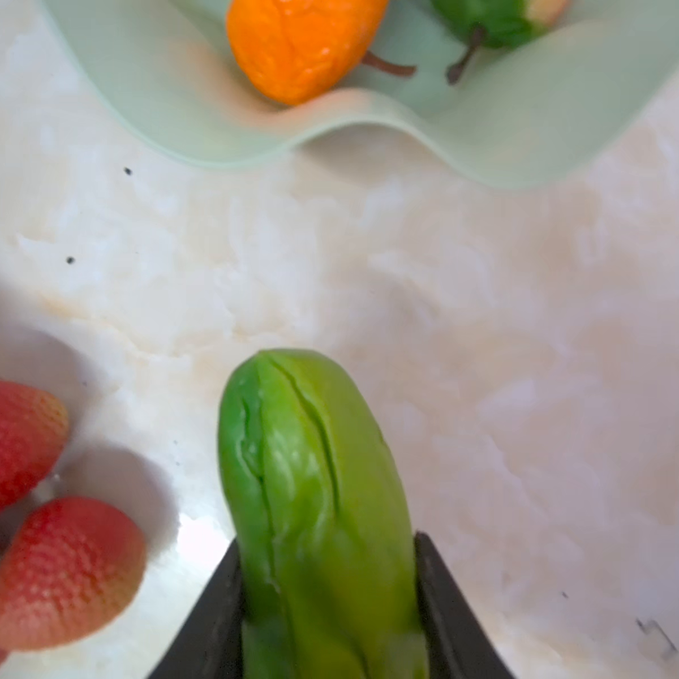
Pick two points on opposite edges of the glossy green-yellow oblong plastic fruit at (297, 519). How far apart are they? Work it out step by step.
Physical size ≈ 3.5 cm
Edges: (235, 527), (407, 507)
Apparent size = √((407 - 235)² + (527 - 507)²) = 173 px
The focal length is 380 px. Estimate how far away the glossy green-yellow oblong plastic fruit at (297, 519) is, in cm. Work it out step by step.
Depth = focal length · physical size / apparent size = 380 · 3.5 / 173 = 7.7 cm
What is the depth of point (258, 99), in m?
0.120
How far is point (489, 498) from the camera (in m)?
0.140
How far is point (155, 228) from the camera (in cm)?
13.6
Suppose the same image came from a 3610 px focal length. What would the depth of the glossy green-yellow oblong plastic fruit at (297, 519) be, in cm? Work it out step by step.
Depth = focal length · physical size / apparent size = 3610 · 3.5 / 173 = 73.0 cm
